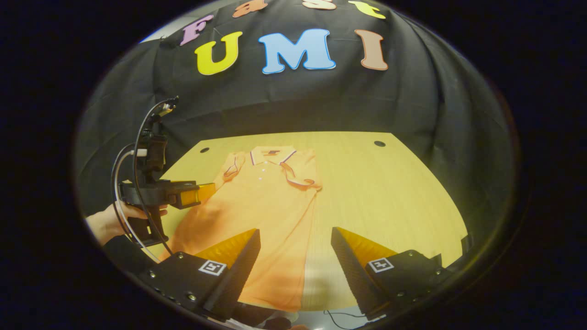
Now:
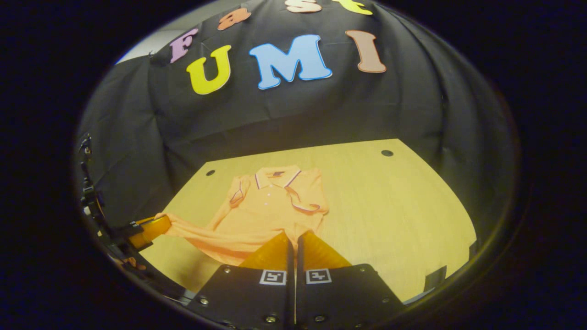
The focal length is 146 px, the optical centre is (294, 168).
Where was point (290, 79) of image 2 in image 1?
[294, 66]
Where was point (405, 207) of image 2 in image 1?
[395, 191]
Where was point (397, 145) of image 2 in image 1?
[390, 138]
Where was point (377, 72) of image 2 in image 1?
[379, 69]
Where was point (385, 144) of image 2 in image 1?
[378, 136]
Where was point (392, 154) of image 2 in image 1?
[385, 145]
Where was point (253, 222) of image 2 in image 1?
[246, 195]
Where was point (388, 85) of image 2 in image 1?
[387, 82]
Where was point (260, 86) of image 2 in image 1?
[264, 71]
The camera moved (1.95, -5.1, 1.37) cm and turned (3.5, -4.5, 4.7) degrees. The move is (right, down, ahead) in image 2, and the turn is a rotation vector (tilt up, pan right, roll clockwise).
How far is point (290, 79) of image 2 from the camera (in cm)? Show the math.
Match in image 1: (294, 66)
Lens distortion: too large to triangulate
Depth ≈ 53.1 cm
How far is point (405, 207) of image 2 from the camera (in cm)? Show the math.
Match in image 1: (395, 191)
Lens distortion: too large to triangulate
Depth ≈ 29.5 cm
